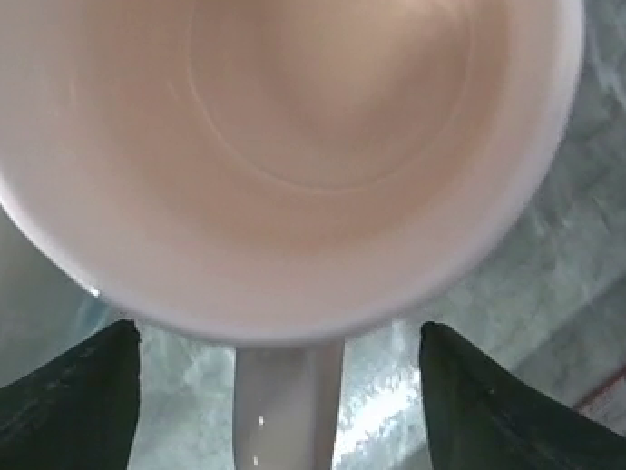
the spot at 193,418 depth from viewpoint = 20.9 centimeters
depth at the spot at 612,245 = 17.9 centimeters
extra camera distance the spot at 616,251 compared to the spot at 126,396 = 4.0 centimeters
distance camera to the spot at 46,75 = 11.3 centimeters
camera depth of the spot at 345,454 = 20.3 centimeters
